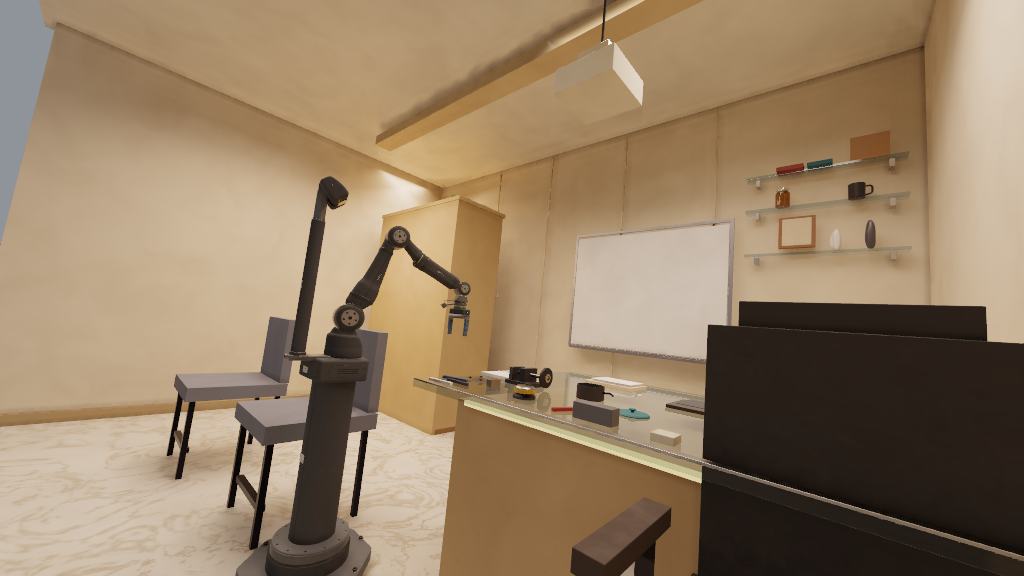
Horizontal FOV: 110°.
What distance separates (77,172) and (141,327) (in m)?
1.299

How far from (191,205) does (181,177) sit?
25.3 centimetres

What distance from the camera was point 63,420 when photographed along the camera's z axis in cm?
278.7

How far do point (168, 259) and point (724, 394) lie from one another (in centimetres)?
433.8

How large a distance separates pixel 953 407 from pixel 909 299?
2.232 metres

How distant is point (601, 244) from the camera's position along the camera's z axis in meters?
3.470

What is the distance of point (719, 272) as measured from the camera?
2.763 meters

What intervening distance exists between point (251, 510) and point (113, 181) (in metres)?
3.049

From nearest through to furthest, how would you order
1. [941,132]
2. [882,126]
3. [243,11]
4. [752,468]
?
[752,468] < [941,132] < [882,126] < [243,11]

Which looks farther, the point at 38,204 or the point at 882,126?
the point at 38,204

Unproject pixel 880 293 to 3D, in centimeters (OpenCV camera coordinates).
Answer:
(225.9, 3.4, 223.8)

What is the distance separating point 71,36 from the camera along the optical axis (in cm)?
285.3

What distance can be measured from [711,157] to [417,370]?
3252 millimetres

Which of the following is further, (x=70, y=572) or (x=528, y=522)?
(x=70, y=572)

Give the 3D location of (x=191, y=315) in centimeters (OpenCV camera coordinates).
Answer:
(-296.8, 25.5, 338.1)

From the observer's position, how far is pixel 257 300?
376.3 cm

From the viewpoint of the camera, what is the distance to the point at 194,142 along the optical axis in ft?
11.141

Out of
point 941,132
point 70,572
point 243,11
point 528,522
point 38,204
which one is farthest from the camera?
point 38,204

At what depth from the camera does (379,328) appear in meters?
4.209

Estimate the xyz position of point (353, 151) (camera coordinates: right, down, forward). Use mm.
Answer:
(-1955, -1683, 4502)

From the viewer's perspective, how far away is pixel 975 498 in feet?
1.911

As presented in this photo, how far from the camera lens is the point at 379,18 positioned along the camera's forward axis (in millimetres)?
2473

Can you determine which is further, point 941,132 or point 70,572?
point 941,132
